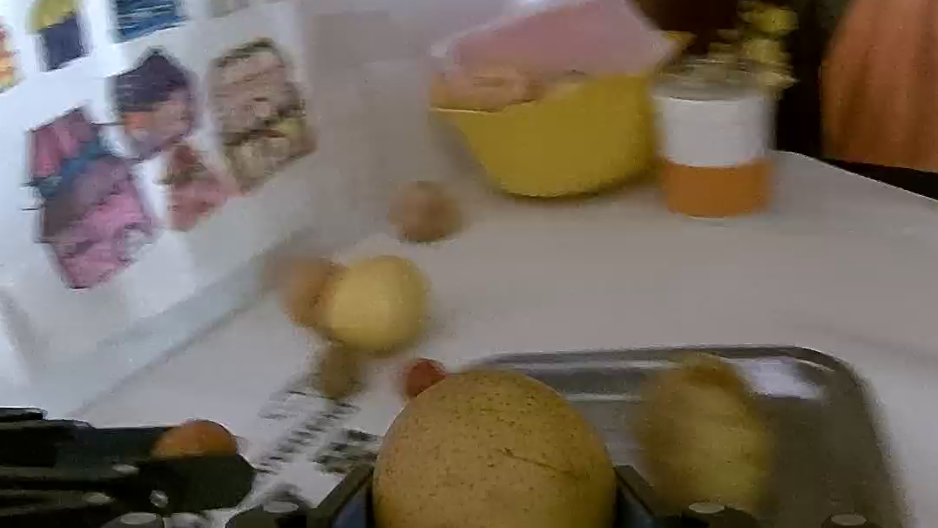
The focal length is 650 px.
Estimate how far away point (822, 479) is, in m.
0.232
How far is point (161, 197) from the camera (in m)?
0.383
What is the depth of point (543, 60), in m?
0.467
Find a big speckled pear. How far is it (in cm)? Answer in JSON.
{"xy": [493, 499], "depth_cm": 11.3}
